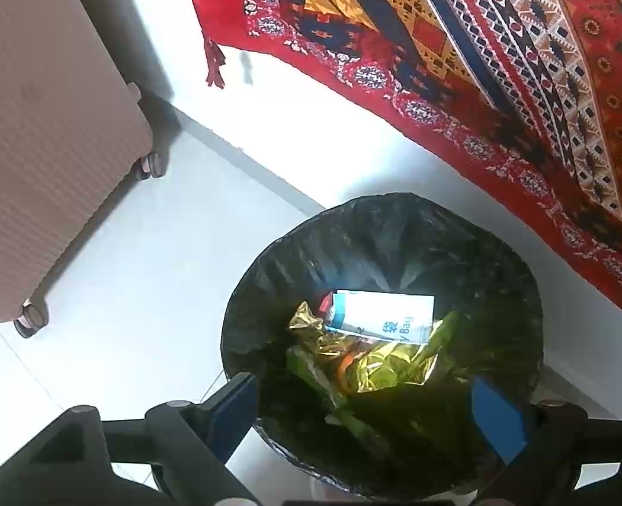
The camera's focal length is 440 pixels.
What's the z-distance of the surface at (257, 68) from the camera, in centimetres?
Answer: 50.3 centimetres
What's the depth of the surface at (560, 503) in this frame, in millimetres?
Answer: 51 millimetres
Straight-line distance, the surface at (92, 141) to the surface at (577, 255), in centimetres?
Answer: 72.6 centimetres
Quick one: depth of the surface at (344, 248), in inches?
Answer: 18.1 inches
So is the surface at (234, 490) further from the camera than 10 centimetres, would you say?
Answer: No
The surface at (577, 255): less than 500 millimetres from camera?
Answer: Yes
